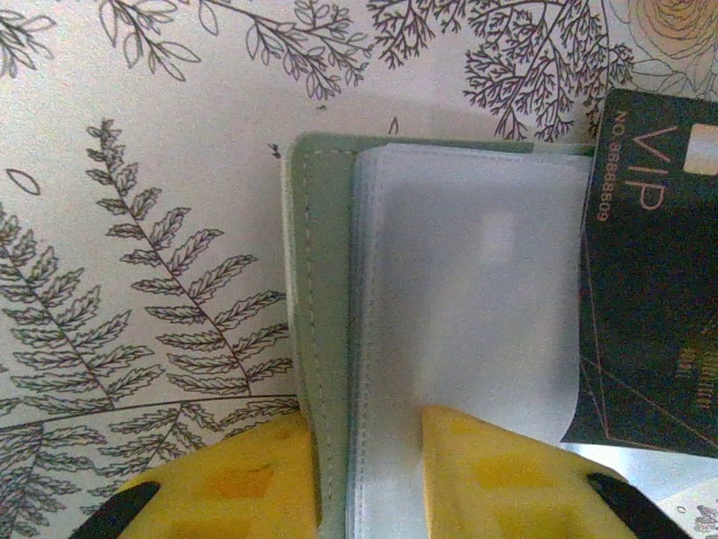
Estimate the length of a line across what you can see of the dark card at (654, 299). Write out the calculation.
True size ≈ 8.4 cm
Edge pixels: (641, 446), (672, 97)
Size in the image = √((672 − 641)² + (446 − 97)²) = 350 px
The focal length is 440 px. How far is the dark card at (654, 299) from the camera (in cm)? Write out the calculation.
Depth = focal length × true size ÷ size in the image = 440 × 8.4 ÷ 350 = 10.6 cm
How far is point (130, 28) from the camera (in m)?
0.071
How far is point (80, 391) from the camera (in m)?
0.079
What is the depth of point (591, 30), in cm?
10.3
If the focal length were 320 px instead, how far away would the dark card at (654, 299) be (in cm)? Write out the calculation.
Depth = focal length × true size ÷ size in the image = 320 × 8.4 ÷ 350 = 7.7 cm
